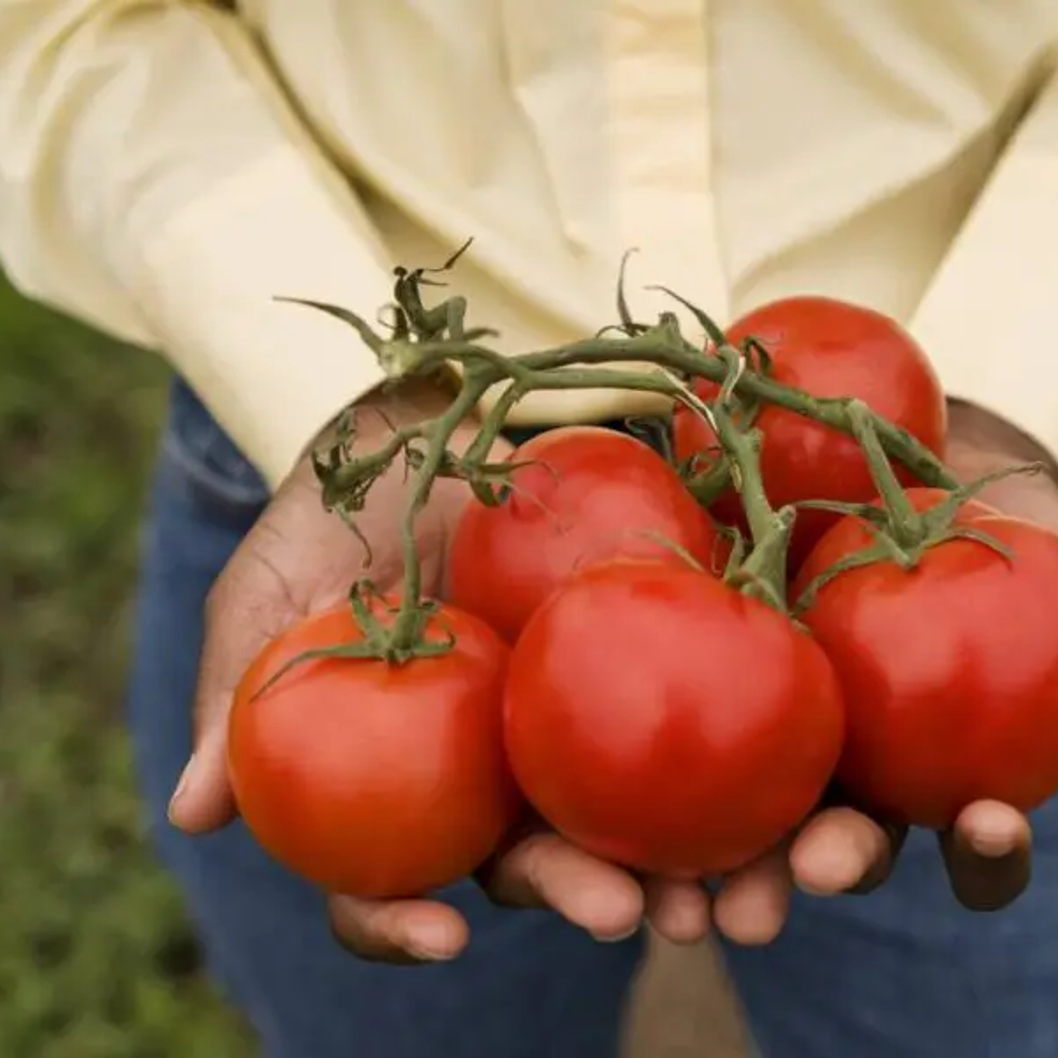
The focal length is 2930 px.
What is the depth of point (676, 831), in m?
0.643
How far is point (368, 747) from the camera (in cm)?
65.5
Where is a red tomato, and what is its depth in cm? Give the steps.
Pixel: (965, 666)
Edge pixels: (919, 824), (1002, 516)
Size in the image = √((1002 − 919)² + (824 − 516)²) = 319 px
Real size ≈ 7.2 cm
Distance from the camera = focal length × real size / size in the image = 2930 × 7.2 / 319 = 66.1 cm
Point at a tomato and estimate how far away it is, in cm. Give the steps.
Pixel: (668, 719)
Edge pixels: (514, 655), (826, 782)
Size in the image = √((826 − 514)² + (782 − 655)²) = 337 px
Real size ≈ 7.3 cm
Distance from the camera = focal length × real size / size in the image = 2930 × 7.3 / 337 = 63.5 cm
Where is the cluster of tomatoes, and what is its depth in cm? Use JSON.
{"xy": [687, 659], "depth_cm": 63.3}
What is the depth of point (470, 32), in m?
0.749
